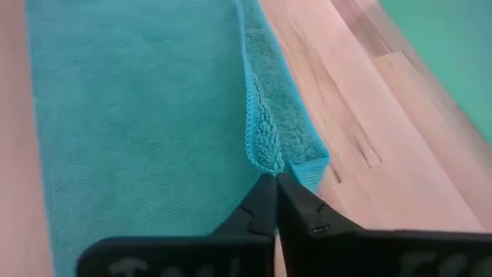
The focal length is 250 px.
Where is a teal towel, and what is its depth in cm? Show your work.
Location: (161, 77)
Opposite edges: (39, 139), (305, 110)
Size in pixels = √((305 - 39)² + (139 - 110)²) = 268 px
Real size ≈ 15.2 cm
Distance from the camera = focal length × real size / size in pixels = 250 × 15.2 / 268 = 14.2 cm
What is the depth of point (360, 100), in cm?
18.4
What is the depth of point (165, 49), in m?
0.163
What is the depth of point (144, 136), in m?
0.139
